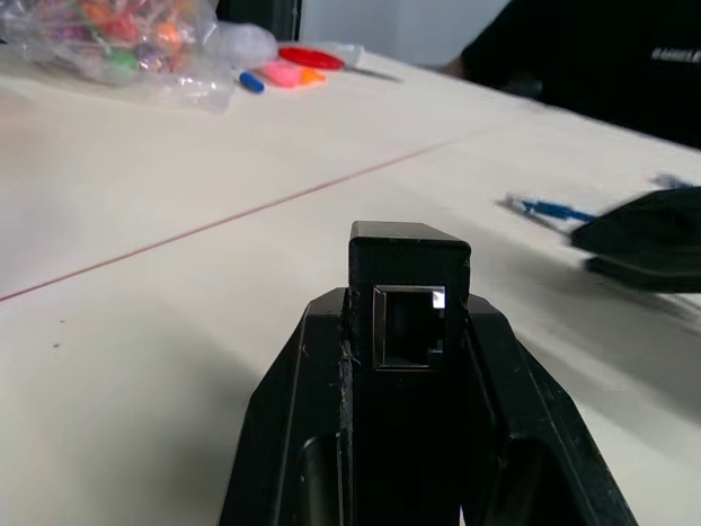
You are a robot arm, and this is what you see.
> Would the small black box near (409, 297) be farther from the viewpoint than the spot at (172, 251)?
No.
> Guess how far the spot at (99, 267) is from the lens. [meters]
0.173 m.
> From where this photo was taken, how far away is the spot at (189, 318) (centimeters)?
15.7 cm.
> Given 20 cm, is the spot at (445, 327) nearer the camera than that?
Yes.
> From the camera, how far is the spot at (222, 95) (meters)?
0.368 m.
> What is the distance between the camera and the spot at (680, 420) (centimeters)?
14.7 cm.
